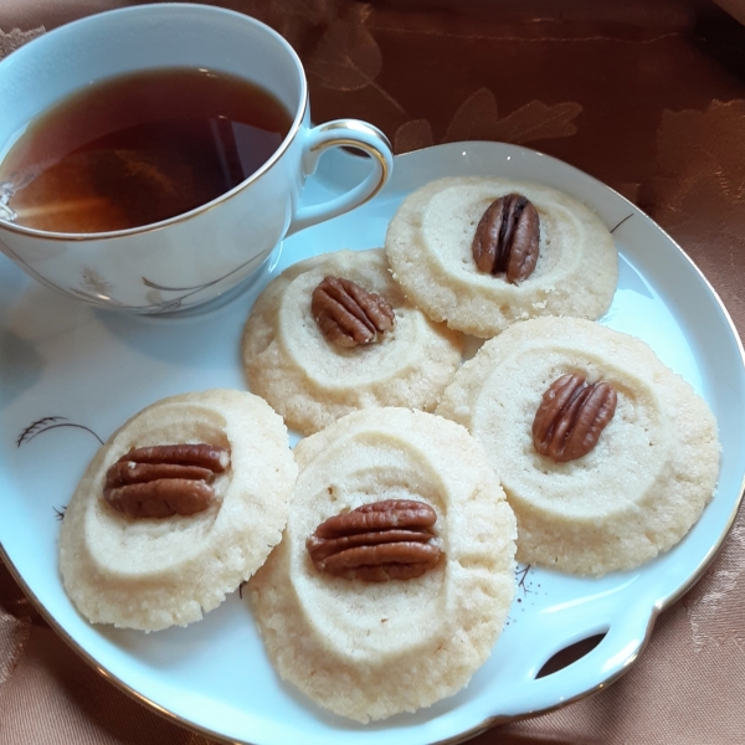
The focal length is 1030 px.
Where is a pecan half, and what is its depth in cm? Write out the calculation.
Position in the image: (378, 541)
Edge pixels: (308, 551), (433, 534)
Apparent span = √((433 − 308)² + (551 − 534)²) = 126 px
True span ≈ 2.7 cm
Distance = focal length × true span / apparent span = 1030 × 2.7 / 126 = 22.1 cm
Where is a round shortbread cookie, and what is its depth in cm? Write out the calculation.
Position in the image: (390, 616)
Edge pixels: (353, 718), (427, 415)
Apparent span = √((427 − 353)² + (718 − 415)²) = 312 px
True span ≈ 6.6 cm
Distance = focal length × true span / apparent span = 1030 × 6.6 / 312 = 21.8 cm
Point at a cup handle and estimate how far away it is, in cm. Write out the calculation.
Position in the image: (344, 140)
Edge pixels: (291, 234), (370, 124)
Apparent span = √((370 − 291)² + (234 − 124)²) = 135 px
True span ≈ 3.2 cm
Distance = focal length × true span / apparent span = 1030 × 3.2 / 135 = 24.4 cm
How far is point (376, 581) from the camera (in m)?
0.220
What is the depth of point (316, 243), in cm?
28.8
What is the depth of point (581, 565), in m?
0.227
